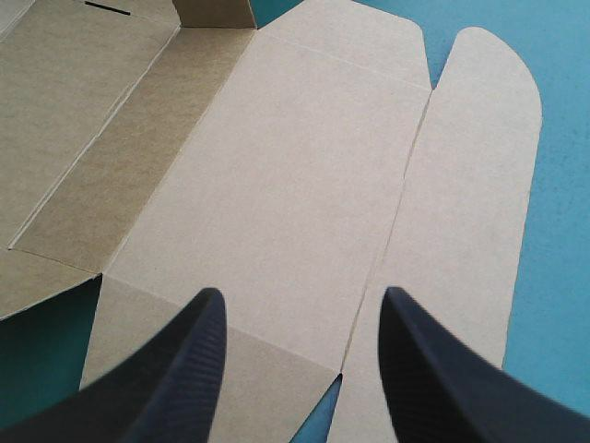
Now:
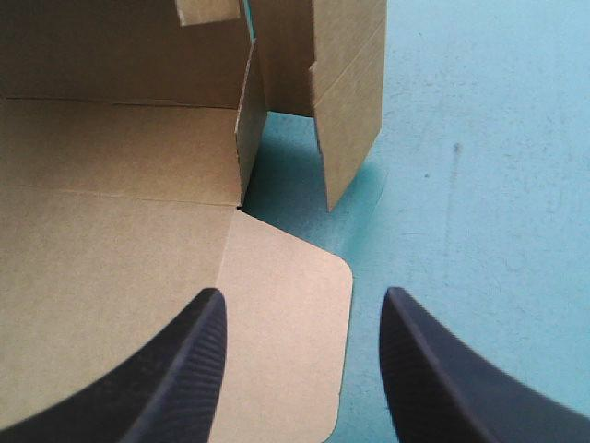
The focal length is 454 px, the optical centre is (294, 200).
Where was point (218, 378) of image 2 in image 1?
on the gripper
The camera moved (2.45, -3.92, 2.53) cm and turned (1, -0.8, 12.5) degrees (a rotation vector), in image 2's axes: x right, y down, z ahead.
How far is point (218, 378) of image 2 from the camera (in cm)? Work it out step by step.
Same point in image 1: it moves with the camera, so can't triangulate
Depth ≈ 11.3 cm
